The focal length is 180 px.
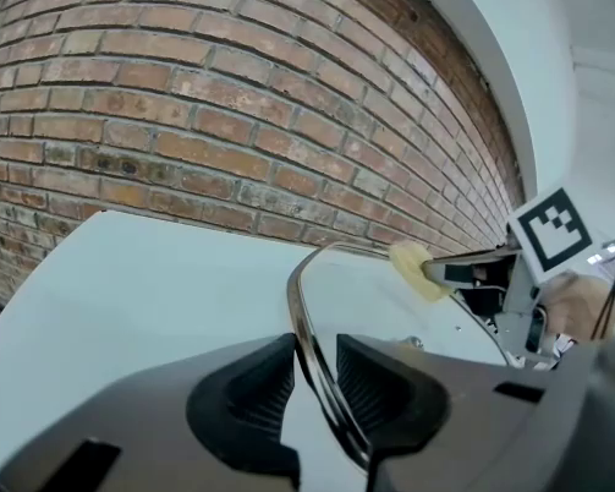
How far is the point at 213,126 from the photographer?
28.9 cm

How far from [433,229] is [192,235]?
0.776 metres

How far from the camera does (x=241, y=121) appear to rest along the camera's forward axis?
30.0 centimetres

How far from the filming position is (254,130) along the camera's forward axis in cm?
31.6

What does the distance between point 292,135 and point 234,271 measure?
0.286 metres

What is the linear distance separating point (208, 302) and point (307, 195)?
31.7 cm

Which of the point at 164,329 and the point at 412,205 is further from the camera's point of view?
the point at 412,205

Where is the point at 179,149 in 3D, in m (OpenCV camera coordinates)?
(-0.245, -0.182, 0.290)

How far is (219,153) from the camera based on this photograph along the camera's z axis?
31.9cm

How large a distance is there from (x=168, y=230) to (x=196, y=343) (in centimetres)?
18.3

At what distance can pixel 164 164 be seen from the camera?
0.293 meters

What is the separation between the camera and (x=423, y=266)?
21.7 centimetres

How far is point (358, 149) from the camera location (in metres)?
0.395

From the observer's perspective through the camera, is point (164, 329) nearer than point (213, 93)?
Yes

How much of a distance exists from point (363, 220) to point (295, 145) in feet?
0.916

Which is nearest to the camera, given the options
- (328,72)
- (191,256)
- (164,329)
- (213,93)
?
(164,329)

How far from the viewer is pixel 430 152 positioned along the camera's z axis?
454 mm

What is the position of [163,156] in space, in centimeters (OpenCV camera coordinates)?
(-27.9, -17.2, 28.5)

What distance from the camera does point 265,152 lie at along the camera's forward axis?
0.344m

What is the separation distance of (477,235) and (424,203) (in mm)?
628

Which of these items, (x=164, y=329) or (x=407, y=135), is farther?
(x=407, y=135)

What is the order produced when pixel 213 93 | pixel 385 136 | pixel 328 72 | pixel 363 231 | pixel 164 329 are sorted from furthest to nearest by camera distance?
pixel 363 231 → pixel 385 136 → pixel 328 72 → pixel 213 93 → pixel 164 329

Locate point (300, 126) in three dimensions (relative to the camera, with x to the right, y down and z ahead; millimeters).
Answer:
(-16, -241, 335)
